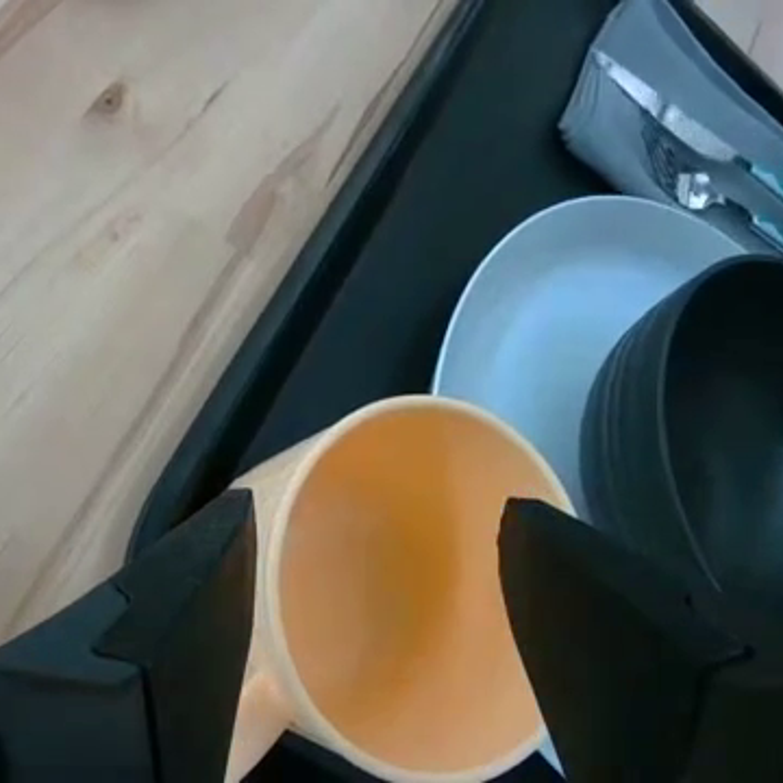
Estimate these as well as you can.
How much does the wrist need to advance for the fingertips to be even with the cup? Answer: Around 87 millimetres to go.
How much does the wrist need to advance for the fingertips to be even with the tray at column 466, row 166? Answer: Around 241 millimetres to go.
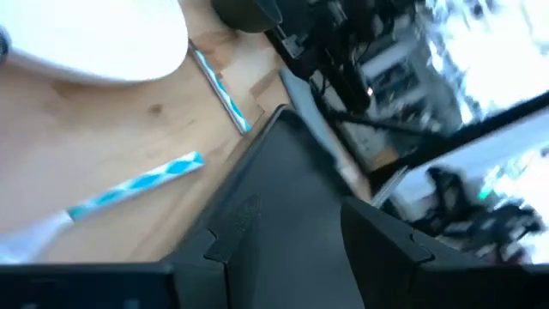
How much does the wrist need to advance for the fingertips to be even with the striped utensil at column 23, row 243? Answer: Around 13 millimetres to go.
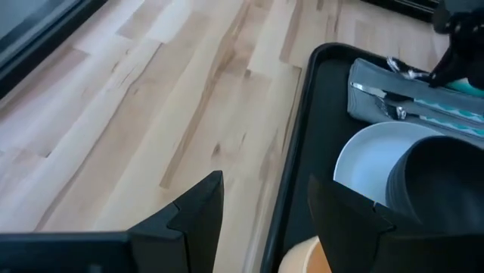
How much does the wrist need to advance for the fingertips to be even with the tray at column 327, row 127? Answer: Around 252 millimetres to go.
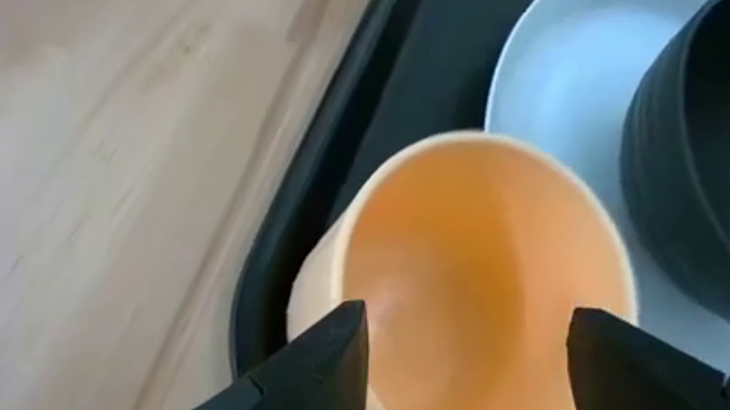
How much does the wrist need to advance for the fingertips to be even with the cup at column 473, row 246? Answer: Around 98 millimetres to go.
